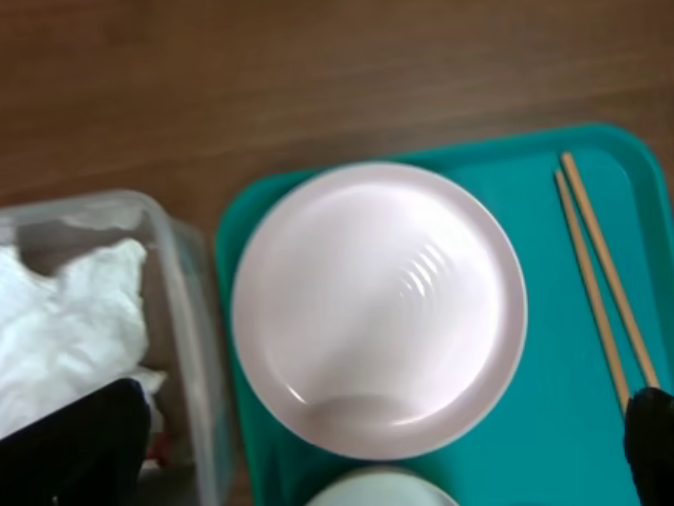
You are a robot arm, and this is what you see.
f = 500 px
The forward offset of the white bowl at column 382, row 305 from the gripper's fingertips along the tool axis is eight inches.
